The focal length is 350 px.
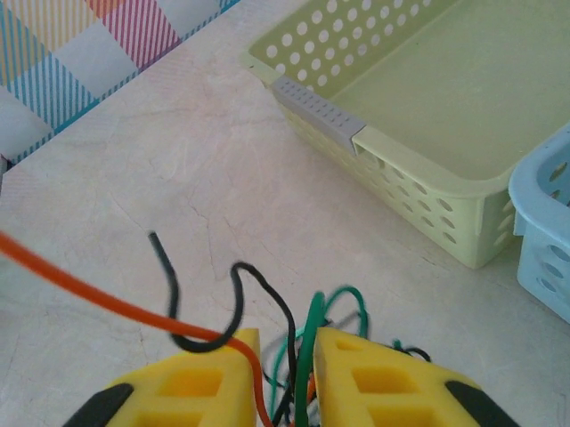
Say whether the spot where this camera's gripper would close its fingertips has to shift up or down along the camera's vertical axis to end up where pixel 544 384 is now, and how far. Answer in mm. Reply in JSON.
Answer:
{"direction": "down", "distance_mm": 38}

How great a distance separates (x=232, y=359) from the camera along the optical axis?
0.241ft

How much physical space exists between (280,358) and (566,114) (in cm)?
22.8

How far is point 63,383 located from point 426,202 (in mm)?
274

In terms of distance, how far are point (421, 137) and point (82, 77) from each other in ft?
1.783

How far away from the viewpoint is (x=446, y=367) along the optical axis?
166mm

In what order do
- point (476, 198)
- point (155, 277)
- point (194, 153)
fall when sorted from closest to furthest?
point (476, 198)
point (155, 277)
point (194, 153)

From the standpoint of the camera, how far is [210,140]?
35.3cm

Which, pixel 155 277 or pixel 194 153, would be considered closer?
pixel 155 277

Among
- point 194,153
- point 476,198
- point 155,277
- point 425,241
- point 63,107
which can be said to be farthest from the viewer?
point 63,107

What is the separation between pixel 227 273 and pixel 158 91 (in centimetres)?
33.0

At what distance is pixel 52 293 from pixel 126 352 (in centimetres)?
12.3

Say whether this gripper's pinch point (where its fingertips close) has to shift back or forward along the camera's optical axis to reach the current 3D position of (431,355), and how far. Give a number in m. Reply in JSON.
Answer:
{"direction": "forward", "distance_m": 0.079}

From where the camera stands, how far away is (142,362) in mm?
235

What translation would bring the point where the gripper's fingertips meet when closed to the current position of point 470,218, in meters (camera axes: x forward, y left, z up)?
(0.050, -0.076, 0.034)

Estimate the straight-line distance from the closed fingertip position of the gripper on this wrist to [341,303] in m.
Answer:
0.118

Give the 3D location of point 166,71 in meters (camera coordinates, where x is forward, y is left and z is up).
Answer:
(0.496, 0.162, 0.204)

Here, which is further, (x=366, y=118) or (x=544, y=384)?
(x=366, y=118)

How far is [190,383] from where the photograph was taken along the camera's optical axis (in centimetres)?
7.2

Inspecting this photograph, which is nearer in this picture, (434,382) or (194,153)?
(434,382)

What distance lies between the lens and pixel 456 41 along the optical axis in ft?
0.953

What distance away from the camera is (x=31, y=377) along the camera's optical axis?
0.874 feet

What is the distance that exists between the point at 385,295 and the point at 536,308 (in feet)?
0.232

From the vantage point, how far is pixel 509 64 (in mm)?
253

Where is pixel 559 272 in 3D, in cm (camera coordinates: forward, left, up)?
(13.1, -10.6, -2.2)

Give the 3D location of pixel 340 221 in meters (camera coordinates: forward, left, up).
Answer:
(0.237, -0.040, -0.005)

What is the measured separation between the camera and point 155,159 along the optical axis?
37.5 cm
